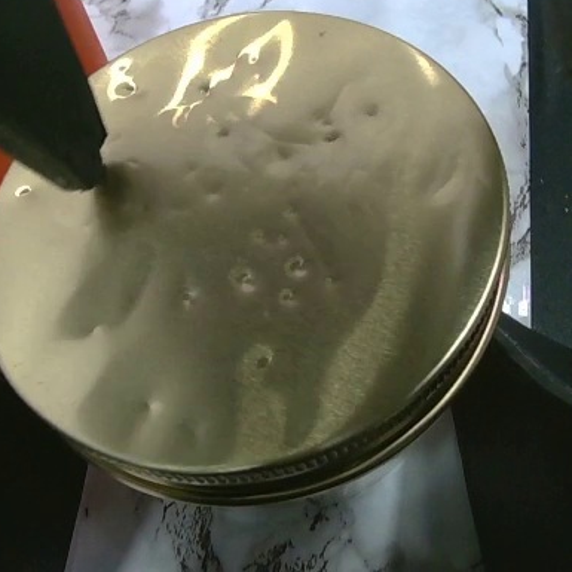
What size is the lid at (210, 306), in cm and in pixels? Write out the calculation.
Physical size ≈ 7.6 cm
Edge pixels: (83, 452), (427, 58)
Size in the image = √((427 - 83)² + (452 - 58)²) = 523 px
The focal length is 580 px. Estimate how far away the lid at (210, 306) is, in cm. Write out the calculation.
Depth = focal length × physical size / size in the image = 580 × 7.6 / 523 = 8.4 cm
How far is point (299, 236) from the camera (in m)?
0.082
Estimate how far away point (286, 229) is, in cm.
8.2
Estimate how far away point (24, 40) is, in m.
0.076
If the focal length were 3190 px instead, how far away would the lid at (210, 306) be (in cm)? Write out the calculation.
Depth = focal length × physical size / size in the image = 3190 × 7.6 / 523 = 46.4 cm
